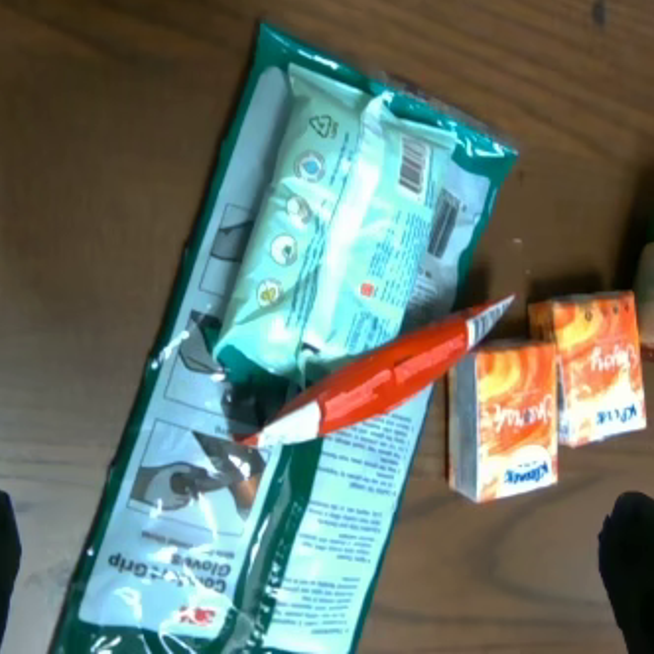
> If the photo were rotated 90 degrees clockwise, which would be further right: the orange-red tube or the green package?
The orange-red tube.
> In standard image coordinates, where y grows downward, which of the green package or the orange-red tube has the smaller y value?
The orange-red tube.
